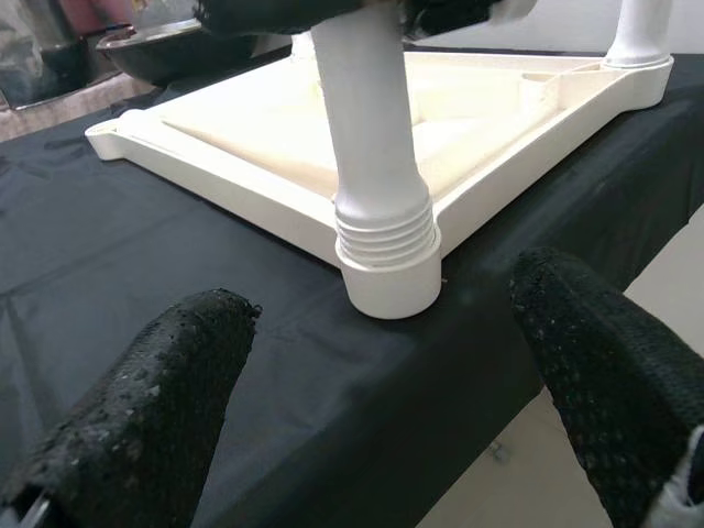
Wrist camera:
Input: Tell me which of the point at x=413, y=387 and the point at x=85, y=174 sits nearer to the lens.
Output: The point at x=413, y=387
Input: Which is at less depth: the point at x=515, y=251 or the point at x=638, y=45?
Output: The point at x=515, y=251
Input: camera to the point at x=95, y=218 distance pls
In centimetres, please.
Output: 38.3 cm
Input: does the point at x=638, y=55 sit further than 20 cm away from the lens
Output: Yes
